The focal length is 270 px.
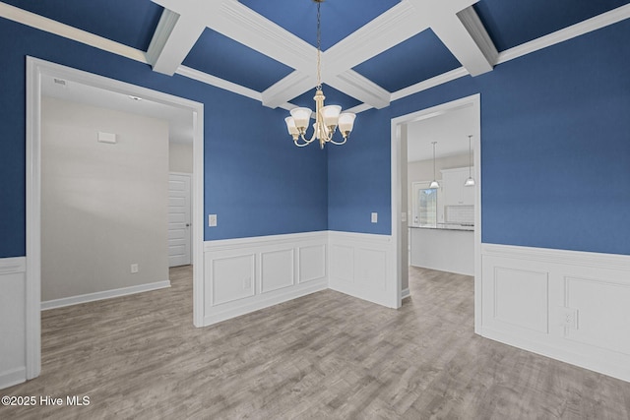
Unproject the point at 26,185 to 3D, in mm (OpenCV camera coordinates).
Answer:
(-2282, -194, 2105)

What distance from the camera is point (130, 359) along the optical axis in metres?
2.40

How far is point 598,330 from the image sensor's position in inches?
86.9

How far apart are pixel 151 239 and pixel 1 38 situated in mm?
3128

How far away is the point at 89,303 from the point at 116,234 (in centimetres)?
104

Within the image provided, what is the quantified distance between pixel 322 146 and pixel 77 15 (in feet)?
7.23

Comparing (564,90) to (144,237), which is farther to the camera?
(144,237)

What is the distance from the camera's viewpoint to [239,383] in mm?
2070

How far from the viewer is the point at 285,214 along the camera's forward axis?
12.9 feet

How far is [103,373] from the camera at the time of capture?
219 centimetres

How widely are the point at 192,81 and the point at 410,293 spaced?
421cm

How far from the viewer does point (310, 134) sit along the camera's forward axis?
4.37 meters

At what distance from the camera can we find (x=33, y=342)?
213 centimetres

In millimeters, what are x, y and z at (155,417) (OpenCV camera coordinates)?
(-1027, 1334, 1712)

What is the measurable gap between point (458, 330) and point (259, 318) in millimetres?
2295

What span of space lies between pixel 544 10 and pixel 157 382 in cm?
420

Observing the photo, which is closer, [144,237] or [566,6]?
[566,6]

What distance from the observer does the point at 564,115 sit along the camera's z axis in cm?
236

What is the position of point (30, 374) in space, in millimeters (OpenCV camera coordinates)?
(-2255, 1301, 2109)

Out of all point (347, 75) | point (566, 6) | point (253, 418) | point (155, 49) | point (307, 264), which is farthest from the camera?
point (307, 264)

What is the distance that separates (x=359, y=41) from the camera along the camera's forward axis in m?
2.37

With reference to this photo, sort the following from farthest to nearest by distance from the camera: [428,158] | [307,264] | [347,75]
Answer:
[428,158], [307,264], [347,75]

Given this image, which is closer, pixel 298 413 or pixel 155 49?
pixel 298 413
